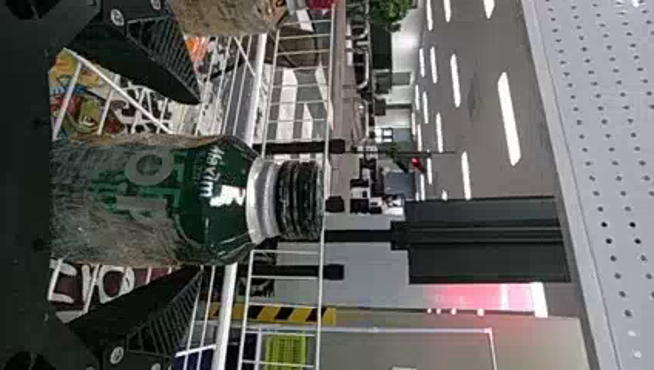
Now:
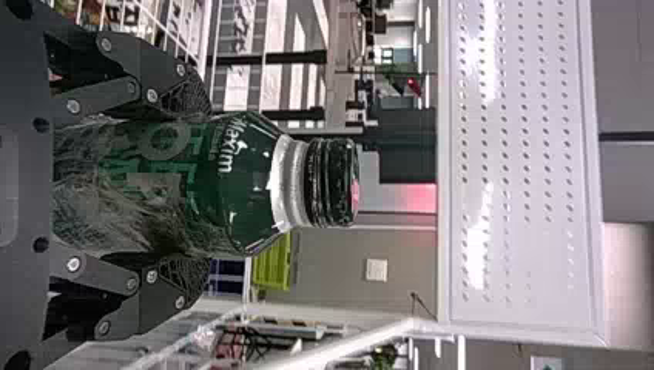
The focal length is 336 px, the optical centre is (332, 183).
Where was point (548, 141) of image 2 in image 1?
out of view
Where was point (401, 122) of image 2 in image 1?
[435, 218]
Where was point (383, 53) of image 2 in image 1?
[383, 132]
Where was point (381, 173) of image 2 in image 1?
[411, 273]
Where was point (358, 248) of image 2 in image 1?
[382, 358]
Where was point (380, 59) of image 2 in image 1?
[380, 138]
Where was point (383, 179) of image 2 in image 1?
[413, 280]
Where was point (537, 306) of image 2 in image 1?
out of view
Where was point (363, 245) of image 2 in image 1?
[387, 355]
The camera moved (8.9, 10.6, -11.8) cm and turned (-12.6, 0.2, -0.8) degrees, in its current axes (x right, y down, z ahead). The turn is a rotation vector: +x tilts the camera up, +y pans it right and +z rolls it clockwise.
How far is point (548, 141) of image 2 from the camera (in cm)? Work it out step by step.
Same point in image 1: out of view, so can't triangulate
Estimated depth ~ 41.6 cm
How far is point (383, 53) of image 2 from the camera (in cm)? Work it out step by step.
Same point in image 1: (383, 132)
Lens distortion: small
Corrected for the turn = (383, 132) rotated by (12.6, -0.2, 0.8) degrees = (386, 53)
Disparity in x = 386 - 383 = 3 px, too small to triangulate
Estimated depth ~ 881.7 cm
